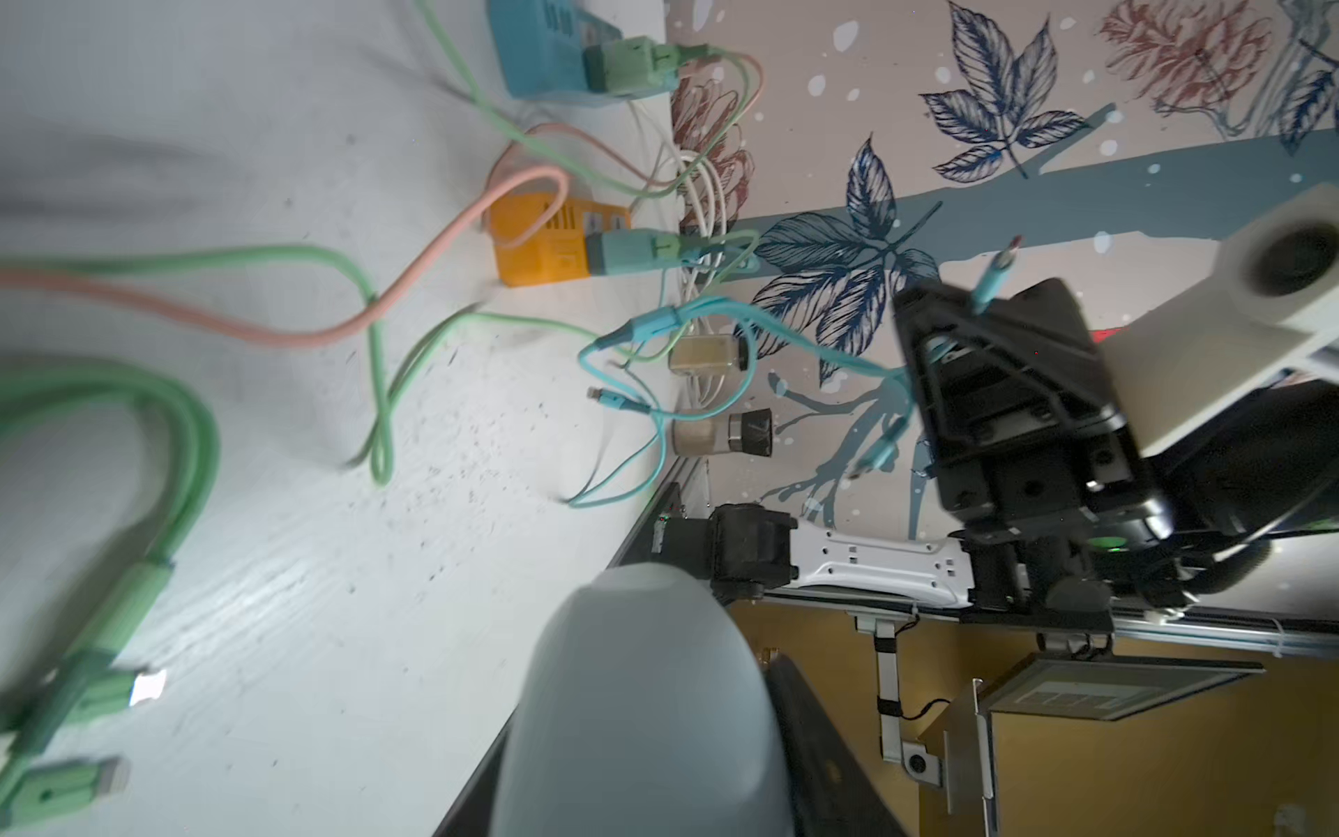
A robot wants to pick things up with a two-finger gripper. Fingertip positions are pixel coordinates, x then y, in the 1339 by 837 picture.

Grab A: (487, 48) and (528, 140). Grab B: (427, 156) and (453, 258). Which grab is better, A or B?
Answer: B

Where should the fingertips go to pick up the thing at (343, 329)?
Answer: [[452, 163], [475, 223]]

